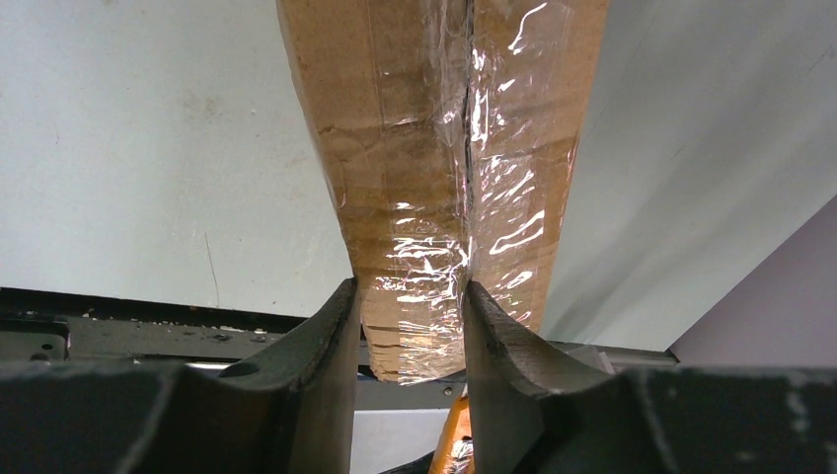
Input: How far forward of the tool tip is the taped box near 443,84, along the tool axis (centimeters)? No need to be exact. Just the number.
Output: 2
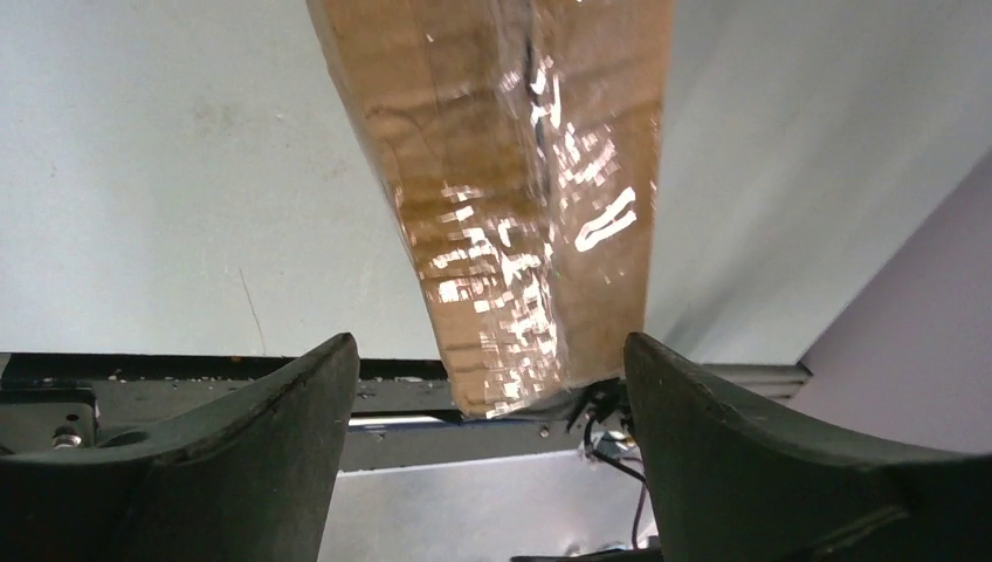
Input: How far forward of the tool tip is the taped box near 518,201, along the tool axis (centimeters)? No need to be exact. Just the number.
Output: 2
